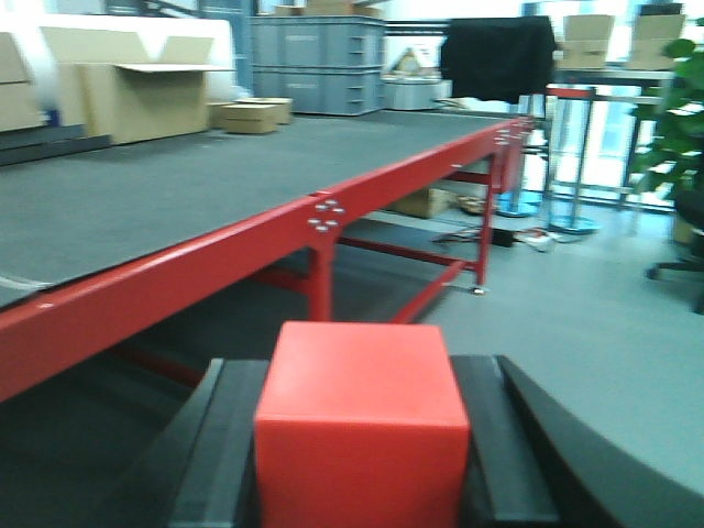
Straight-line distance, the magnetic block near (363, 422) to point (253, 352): 1.98m.
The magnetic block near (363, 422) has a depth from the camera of 0.08m.
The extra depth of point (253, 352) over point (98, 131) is 0.32m.
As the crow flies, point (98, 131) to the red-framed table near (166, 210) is 0.80m.
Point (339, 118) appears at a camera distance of 2.36m.
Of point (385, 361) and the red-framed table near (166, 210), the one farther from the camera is the red-framed table near (166, 210).
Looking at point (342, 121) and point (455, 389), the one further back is point (342, 121).
